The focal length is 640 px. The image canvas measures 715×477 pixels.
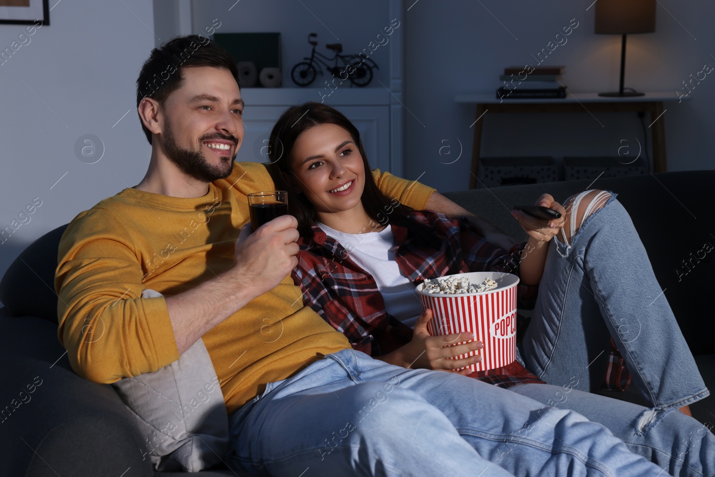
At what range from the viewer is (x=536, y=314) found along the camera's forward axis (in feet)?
4.73

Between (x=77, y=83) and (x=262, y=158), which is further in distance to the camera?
(x=262, y=158)

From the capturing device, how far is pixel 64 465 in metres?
0.94

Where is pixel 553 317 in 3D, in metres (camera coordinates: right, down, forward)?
(0.43, 0.17, 1.38)

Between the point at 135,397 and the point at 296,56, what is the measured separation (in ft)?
11.5

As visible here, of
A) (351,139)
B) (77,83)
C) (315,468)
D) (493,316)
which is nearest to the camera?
(315,468)

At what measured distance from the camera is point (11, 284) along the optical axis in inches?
57.7

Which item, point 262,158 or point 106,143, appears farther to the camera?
point 262,158

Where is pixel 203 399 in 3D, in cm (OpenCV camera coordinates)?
(-28, 29, 115)

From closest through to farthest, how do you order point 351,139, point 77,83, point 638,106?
point 351,139 < point 77,83 < point 638,106

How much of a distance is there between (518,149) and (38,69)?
9.75ft

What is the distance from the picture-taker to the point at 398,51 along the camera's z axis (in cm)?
389

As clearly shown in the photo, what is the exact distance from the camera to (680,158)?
425 cm

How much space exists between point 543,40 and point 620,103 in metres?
0.74

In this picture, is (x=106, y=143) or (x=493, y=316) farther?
(x=106, y=143)

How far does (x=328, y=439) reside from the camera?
39.6 inches

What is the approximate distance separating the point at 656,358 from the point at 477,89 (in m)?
3.40

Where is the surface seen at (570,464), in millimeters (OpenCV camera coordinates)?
(345, 367, 1033)

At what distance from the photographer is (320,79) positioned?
4258 millimetres

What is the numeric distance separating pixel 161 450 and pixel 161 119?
77 cm

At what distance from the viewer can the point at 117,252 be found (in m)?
1.23

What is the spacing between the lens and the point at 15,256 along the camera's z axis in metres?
3.06

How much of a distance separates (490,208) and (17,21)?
2.32 meters
